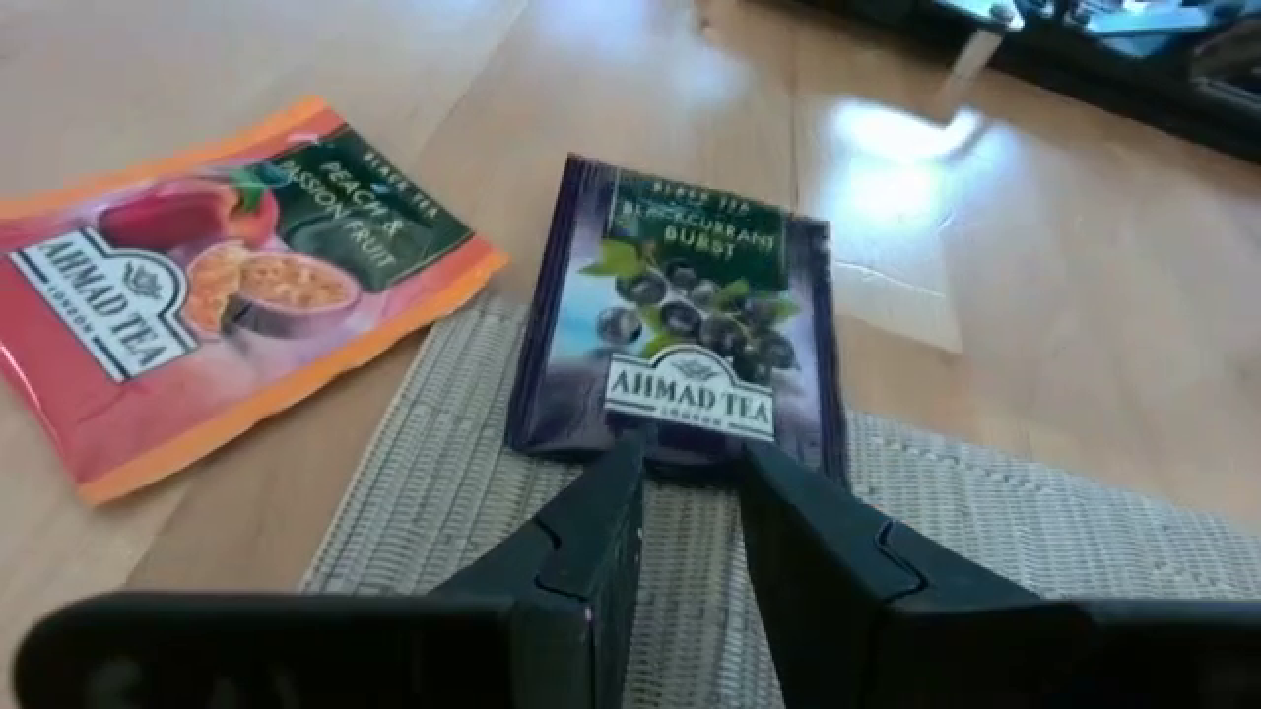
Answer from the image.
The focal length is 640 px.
(1) A vertical partition drawn in the image halfway between the orange peach sachet at (x=217, y=257) and the dark purple blackcurrant tea sachet at (x=678, y=314) splits the picture in two. Which part holds the orange peach sachet at (x=217, y=257): right or left?
Solution: Left.
(2) Drawing a vertical line through the dark purple blackcurrant tea sachet at (x=678, y=314), how many of the orange peach sachet at (x=217, y=257) and the dark purple blackcurrant tea sachet at (x=678, y=314) lie strictly to its right in the picture: one or none?
Solution: None.
